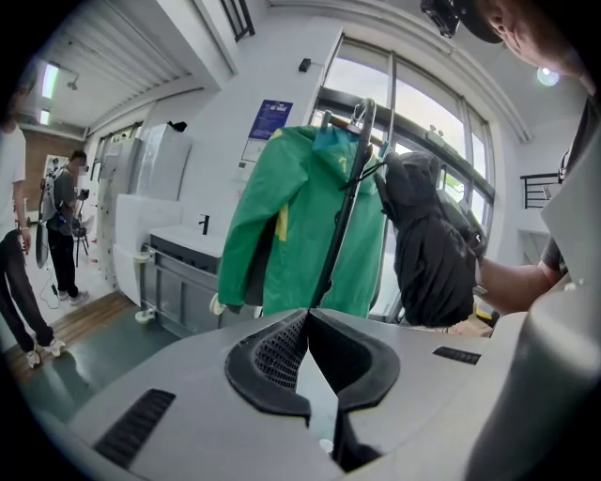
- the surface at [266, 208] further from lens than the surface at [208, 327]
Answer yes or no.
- no
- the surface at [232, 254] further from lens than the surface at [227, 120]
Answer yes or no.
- no
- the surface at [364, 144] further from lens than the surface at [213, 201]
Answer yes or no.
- no
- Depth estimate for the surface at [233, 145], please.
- It's about 110.2 centimetres away.
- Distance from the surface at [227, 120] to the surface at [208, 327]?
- Somewhere around 183.7 centimetres.
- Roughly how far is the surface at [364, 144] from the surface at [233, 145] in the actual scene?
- The distance is about 132.9 centimetres.
